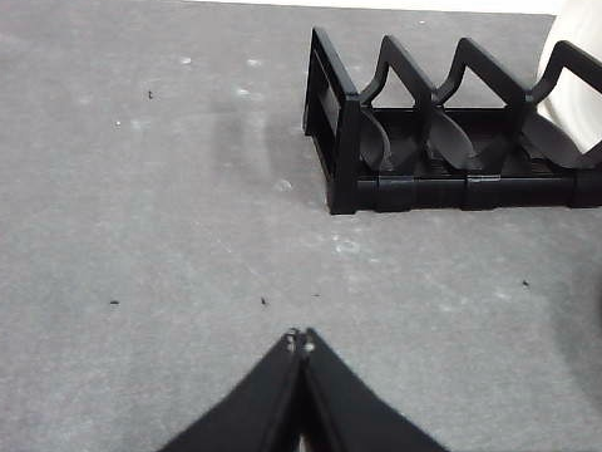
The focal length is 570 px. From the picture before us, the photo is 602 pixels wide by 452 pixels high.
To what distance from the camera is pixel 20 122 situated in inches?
16.21

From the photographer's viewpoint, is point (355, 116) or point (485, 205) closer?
point (355, 116)

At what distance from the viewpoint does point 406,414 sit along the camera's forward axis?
24.0cm

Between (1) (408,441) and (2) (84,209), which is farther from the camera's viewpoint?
(2) (84,209)

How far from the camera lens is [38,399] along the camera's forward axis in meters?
0.232

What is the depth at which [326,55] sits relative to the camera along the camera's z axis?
1.219ft

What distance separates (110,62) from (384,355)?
0.386 m

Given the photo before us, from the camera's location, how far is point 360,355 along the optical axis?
26.4 cm

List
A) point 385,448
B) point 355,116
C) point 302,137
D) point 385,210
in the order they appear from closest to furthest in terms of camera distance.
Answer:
point 385,448 → point 355,116 → point 385,210 → point 302,137

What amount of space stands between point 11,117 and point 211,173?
16.0cm

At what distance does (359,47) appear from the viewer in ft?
1.993

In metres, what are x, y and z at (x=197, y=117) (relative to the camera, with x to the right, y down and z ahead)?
(-0.081, -0.085, 0.444)

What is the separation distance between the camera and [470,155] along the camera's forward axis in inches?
14.87

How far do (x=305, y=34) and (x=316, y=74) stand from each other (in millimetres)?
239

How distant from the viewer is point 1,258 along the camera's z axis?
0.297 m

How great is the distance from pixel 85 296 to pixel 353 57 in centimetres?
39.9

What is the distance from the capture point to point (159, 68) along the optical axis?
0.514 metres

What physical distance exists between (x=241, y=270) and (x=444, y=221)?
0.444 ft

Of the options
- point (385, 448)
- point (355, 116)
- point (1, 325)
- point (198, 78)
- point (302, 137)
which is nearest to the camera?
point (385, 448)

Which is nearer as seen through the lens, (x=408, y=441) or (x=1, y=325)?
(x=408, y=441)

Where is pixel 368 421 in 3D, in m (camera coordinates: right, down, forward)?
(0.010, 0.030, 0.087)

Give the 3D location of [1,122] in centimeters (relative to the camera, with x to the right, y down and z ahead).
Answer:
(-21.3, -7.4, 40.9)

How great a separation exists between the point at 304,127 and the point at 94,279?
0.212 meters
